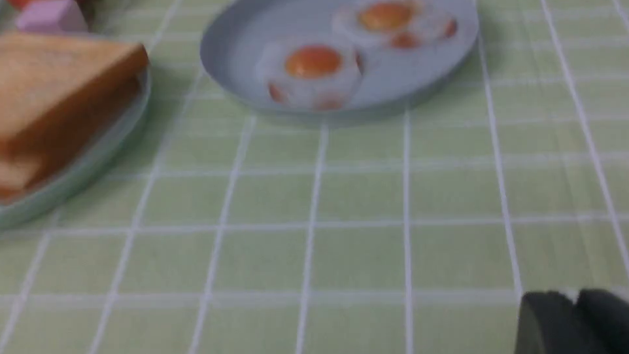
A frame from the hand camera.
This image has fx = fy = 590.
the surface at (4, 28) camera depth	51.8 cm
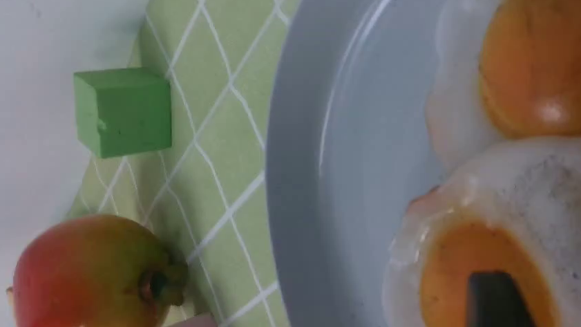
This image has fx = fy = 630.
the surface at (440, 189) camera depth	14.3 cm
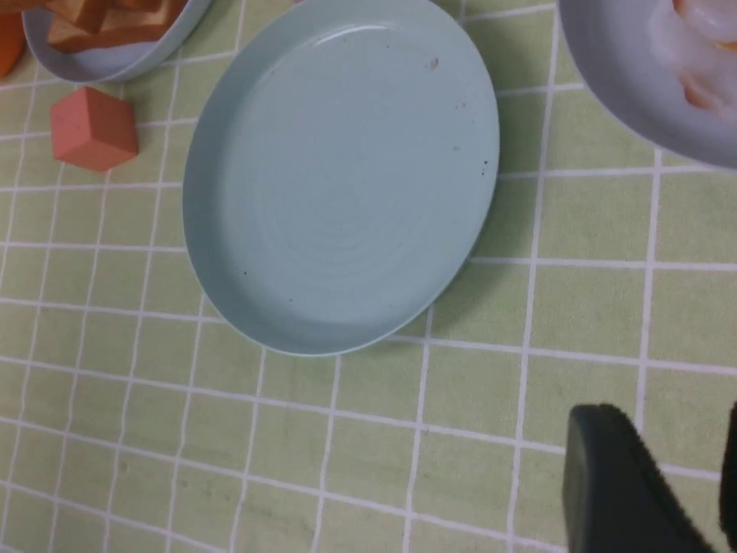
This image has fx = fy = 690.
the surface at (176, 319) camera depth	41.2 cm
